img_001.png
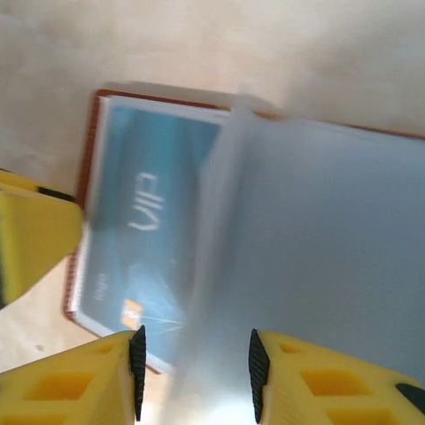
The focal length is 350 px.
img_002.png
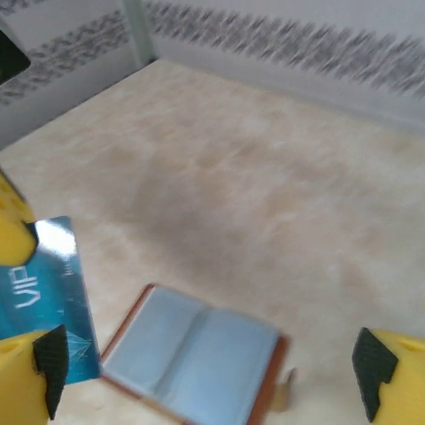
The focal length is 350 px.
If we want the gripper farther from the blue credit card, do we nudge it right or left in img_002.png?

right

